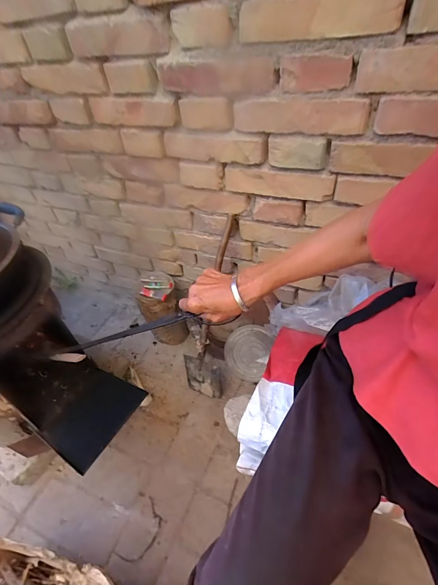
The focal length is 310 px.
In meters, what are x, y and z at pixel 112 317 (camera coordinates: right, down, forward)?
(-0.406, 0.099, 1.174)

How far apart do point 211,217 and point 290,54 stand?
0.355 meters

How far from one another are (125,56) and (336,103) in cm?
41.2

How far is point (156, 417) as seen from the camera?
0.865m

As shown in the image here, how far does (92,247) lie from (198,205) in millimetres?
498

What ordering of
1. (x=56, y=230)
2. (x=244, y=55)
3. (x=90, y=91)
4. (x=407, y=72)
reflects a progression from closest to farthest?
(x=407, y=72) → (x=244, y=55) → (x=90, y=91) → (x=56, y=230)

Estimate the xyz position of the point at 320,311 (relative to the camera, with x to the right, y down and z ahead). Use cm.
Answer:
(21.3, 4.3, 65.8)

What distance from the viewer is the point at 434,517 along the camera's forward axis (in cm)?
33.1

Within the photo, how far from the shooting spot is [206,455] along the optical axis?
778 mm

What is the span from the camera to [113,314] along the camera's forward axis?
1.184 metres

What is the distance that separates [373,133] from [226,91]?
27.6cm

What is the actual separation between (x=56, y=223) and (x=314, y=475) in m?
1.102

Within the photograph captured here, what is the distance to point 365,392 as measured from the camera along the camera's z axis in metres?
0.359

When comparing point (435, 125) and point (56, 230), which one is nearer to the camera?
point (435, 125)

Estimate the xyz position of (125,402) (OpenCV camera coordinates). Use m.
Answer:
(-0.177, 0.210, 0.569)

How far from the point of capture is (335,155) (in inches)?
23.30

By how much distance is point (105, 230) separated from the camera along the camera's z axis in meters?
1.002

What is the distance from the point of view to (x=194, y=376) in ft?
2.867

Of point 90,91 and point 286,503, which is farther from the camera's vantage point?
point 90,91

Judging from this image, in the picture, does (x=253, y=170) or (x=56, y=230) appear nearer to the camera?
(x=253, y=170)

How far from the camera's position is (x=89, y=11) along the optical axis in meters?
0.603

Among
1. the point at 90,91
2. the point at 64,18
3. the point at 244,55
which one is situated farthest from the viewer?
the point at 90,91

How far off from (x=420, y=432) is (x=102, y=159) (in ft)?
2.837
